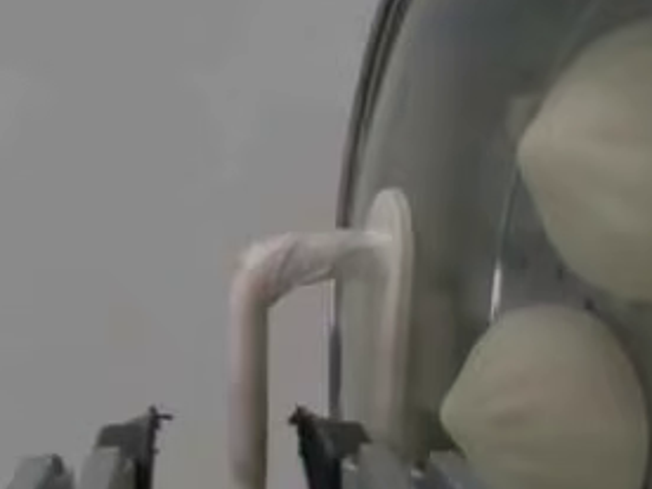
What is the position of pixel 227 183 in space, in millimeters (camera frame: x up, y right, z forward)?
(40, -66, 511)

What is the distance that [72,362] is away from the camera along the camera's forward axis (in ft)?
1.560

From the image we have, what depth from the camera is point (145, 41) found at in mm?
506

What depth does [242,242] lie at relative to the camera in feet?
1.676

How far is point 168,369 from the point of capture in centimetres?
49.2

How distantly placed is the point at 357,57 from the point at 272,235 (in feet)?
0.447

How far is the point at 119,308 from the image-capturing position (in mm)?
486

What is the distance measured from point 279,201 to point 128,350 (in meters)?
0.139

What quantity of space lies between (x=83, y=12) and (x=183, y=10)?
0.066 metres

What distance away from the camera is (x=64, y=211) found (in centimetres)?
48.1

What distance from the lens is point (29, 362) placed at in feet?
1.536

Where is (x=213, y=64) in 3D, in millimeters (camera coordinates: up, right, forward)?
(120, -76, 516)

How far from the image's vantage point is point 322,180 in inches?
20.85

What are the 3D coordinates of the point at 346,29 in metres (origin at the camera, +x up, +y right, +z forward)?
(0.147, 0.011, 0.543)

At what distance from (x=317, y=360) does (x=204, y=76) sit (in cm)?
20.5

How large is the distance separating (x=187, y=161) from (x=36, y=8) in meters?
0.143

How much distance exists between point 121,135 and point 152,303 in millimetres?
111

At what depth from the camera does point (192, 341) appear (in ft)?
1.632
